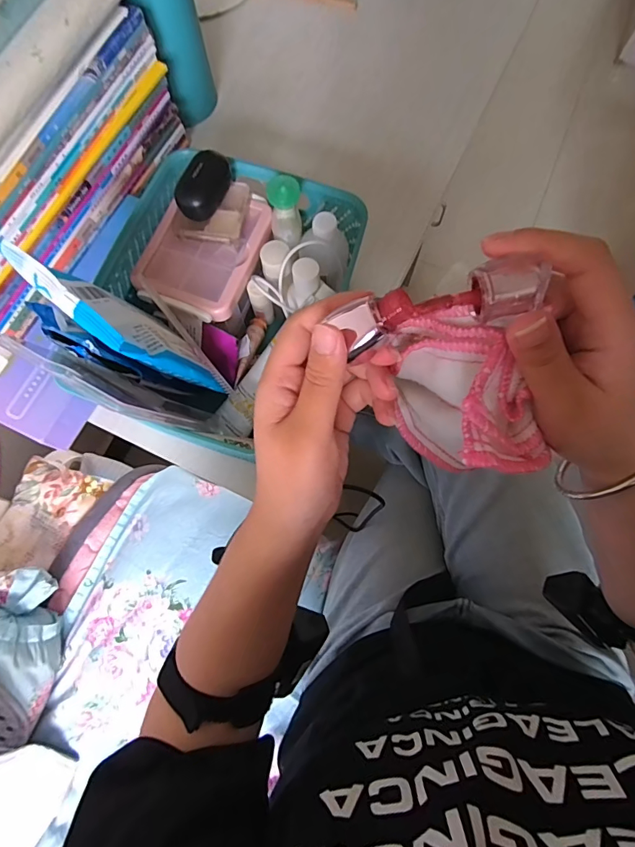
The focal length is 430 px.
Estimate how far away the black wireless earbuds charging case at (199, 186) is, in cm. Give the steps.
Edge pixels: (221, 154), (185, 217)
Real size ≈ 6.1 cm
Size in the image = √((221 - 185)² + (217 - 154)²) = 73 px
Depth = focal length × real size / size in the image = 430 × 6.1 / 73 = 35.9 cm
